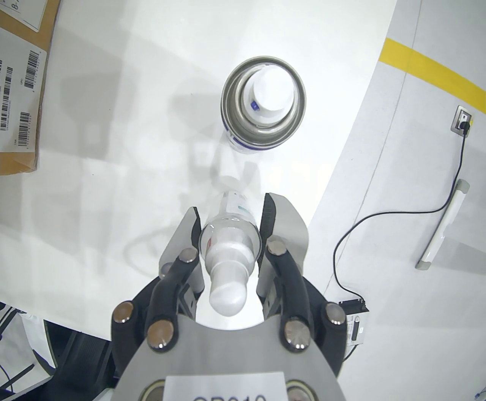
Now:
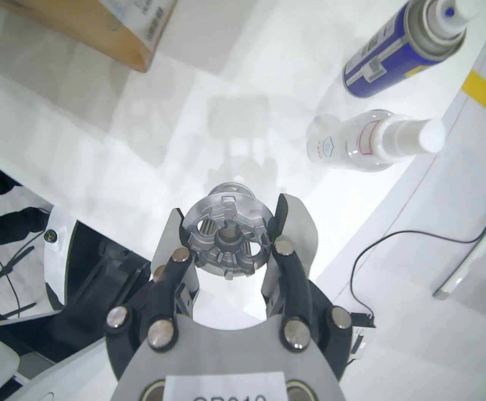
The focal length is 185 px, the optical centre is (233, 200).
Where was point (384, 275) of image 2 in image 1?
[364, 260]
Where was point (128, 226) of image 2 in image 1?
[68, 310]
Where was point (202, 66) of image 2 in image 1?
[87, 154]
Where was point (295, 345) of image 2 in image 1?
on the gripper
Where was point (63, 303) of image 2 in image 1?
[54, 366]
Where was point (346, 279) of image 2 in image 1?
[329, 271]
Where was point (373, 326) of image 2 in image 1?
[366, 309]
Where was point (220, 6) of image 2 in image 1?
[86, 92]
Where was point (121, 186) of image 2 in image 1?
[49, 277]
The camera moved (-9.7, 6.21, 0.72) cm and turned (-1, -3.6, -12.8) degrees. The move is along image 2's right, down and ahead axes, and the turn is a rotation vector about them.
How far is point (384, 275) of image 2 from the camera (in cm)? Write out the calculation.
Same point in image 1: (364, 260)
Lens distortion: too large to triangulate
Estimated depth ≈ 80.8 cm
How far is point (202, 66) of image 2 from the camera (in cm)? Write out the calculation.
Same point in image 1: (87, 154)
Lens distortion: too large to triangulate
Estimated depth ≈ 19.8 cm
